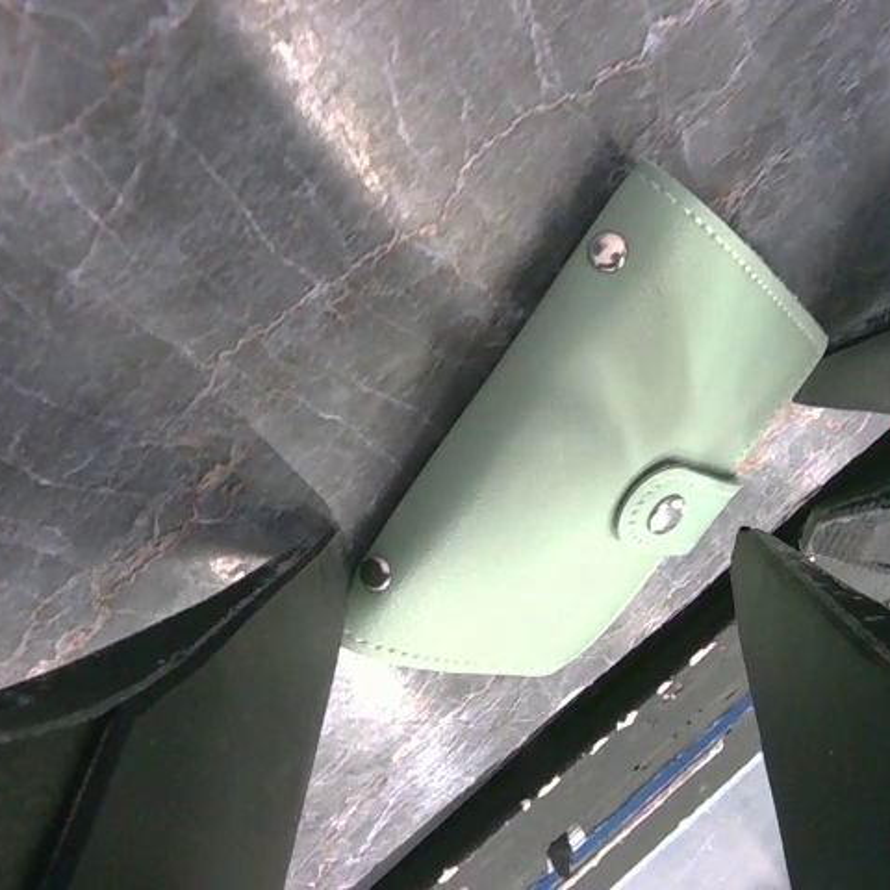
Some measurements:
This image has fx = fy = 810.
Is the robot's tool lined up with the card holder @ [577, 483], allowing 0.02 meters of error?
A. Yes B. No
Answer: A. Yes
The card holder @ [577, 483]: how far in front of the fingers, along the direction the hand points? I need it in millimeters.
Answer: 14 millimeters
